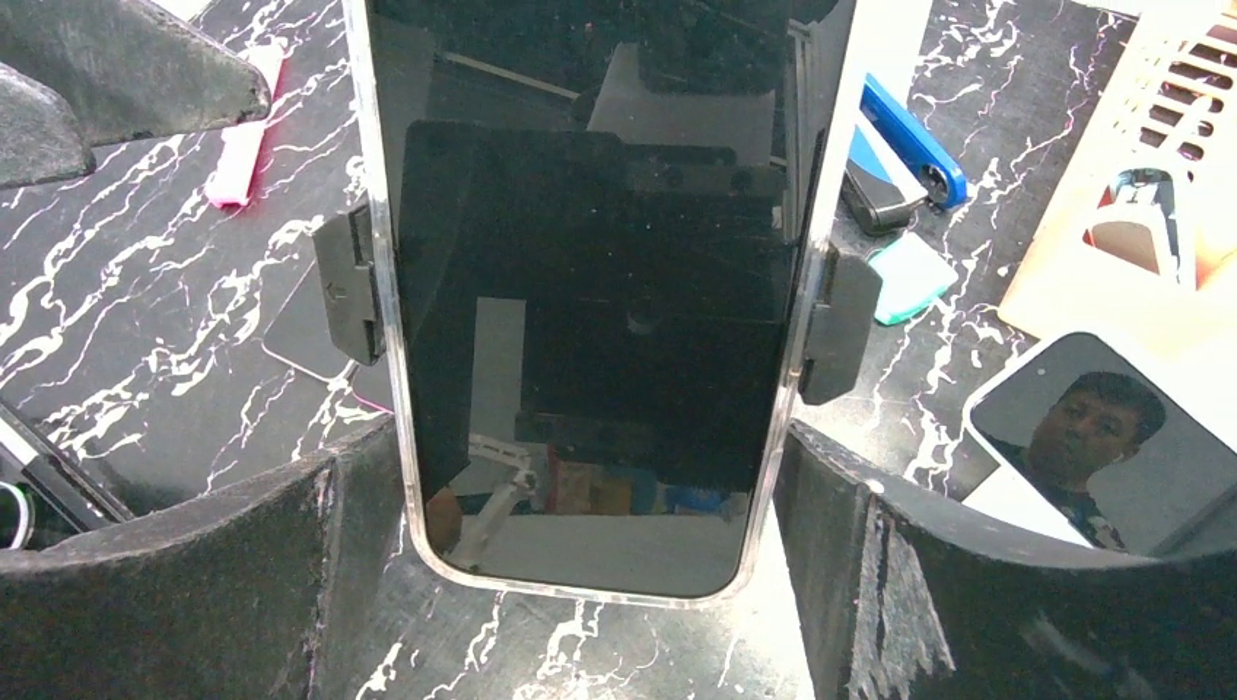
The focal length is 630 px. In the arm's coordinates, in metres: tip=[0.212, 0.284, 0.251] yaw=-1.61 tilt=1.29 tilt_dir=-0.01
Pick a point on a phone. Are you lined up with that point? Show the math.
Phone: at (603, 251)
Where the gripper would land if it went straight down: (586, 431)
Offset right in the picture ≈ 0.010 m
Offset up in the picture ≈ 0.014 m
Picture right, in the arm's axes = (cos(yaw), sin(yaw)) = (cos(-1.61), sin(-1.61)) = (-0.039, -0.999)
Picture up, in the arm's axes = (-sin(yaw), cos(yaw)) = (0.999, -0.039)
Move = offset right * picture right + offset up * picture up = 0.010 * (-0.039, -0.999) + 0.014 * (0.999, -0.039) = (0.014, -0.011) m
Target = tip + move = (0.212, 0.284) + (0.014, -0.011) = (0.226, 0.273) m
Length of the move = sqrt(0.014^2 + (-0.011)^2) = 0.018 m
Lined up (within 0.02 m)? 0.018 < 0.02, so yes
